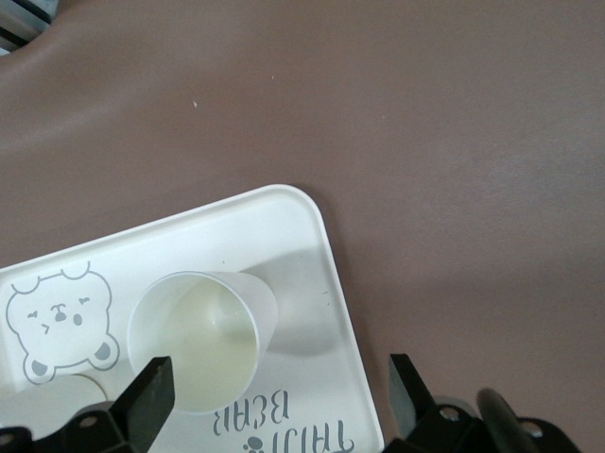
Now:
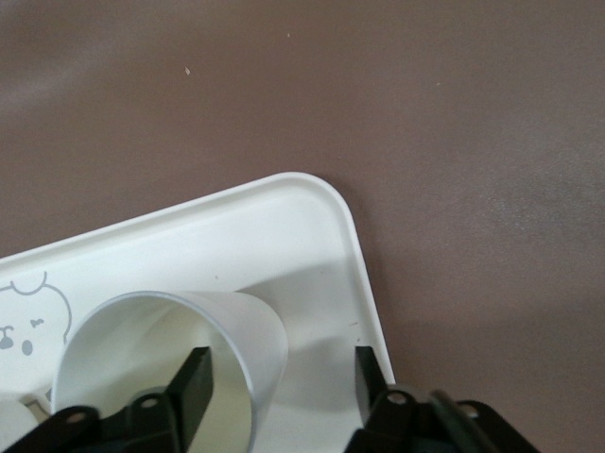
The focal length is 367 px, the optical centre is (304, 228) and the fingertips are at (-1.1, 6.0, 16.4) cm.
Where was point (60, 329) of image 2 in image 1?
[103, 305]
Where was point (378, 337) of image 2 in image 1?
[341, 302]
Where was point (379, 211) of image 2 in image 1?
[342, 211]
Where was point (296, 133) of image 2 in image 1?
[279, 153]
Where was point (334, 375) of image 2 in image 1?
[312, 329]
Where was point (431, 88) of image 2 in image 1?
[378, 120]
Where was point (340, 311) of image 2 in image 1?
[315, 284]
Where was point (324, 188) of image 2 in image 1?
[301, 195]
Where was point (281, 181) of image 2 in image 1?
[268, 191]
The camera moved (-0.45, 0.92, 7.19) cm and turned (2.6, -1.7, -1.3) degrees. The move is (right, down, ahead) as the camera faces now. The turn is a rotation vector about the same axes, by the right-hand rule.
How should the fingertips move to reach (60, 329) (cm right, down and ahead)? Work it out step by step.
Same point in image 1: (103, 305)
Lens distortion: small
With the camera's turn undone = (103, 305) rotated by (-2.6, 1.7, 1.3) degrees = (113, 317)
Disparity in x = 113 - 60 = 53 px
Pixels from centre = 113 - 304 = -191 px
Depth = (focal length * move right - pixels from centre * move ahead) / disparity = (367 * (-0.45) - (-191) * 7.19) / 53 = (-165.15 - (-1373.29)) / 53 = 1208.14 / 53 = 22.8 cm
Right of the camera: about -15.4 cm
Down from the camera: about 6.5 cm
From the fingertips = (right, down, depth) - fingertips = (-15.4, 6.5, 22.8) - (-1.1, 6.0, 16.4) = (-14.3, 0.5, 6.4) cm
Would the fingertips close on that exact spot? no
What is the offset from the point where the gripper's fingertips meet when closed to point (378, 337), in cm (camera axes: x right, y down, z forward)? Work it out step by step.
Same point in image 1: (341, 302)
Lens distortion: small
With the camera's turn undone = (341, 302) rotated by (-2.6, 1.7, 1.3) degrees = (351, 321)
Disparity in x = 351 - 378 = -27 px
Pixels from centre = 351 - 304 = 47 px
Depth = (focal length * move right - pixels from centre * move ahead) / disparity = (367 * (-0.45) - 47 * 7.19) / (-27) = (-165.15 - 337.93) / (-27) = -503.08 / (-27) = 18.6 cm
Right of the camera = (x - centre x) * depth / focal length = (378 - 304) * 18.6 / 367 = 3.8 cm
Down from the camera = (y - centre y) * depth / focal length = (337 - 228) * 18.6 / 367 = 5.5 cm
From the fingertips = (right, down, depth) - fingertips = (3.8, 5.5, 18.6) - (-1.1, 6.0, 16.4) = (4.9, -0.5, 2.2) cm
Would the fingertips close on that exact spot? no
